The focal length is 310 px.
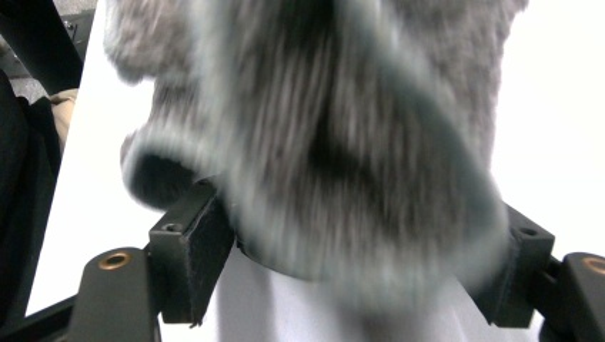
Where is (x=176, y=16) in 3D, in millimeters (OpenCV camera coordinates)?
(-31, -38, 76)

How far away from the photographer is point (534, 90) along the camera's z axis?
0.467ft

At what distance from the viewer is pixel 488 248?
2.45 inches

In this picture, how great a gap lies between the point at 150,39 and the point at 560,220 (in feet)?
0.484

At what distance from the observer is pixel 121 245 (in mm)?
110

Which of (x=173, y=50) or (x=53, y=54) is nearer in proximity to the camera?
(x=173, y=50)

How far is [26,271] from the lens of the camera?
6.90 inches

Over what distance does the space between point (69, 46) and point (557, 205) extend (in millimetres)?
512

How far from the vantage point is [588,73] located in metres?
0.147

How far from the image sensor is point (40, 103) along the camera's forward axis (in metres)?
0.267

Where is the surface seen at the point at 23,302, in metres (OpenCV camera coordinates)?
(-0.154, 0.073, 0.171)

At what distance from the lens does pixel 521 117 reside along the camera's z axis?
5.33 inches

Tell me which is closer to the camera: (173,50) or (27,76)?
(173,50)

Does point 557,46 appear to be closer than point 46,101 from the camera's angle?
Yes

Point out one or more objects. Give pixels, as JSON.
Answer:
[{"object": "cloth", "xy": [321, 136]}]

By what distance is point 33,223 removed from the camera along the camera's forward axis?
0.186 m

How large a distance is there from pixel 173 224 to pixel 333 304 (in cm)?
6.1
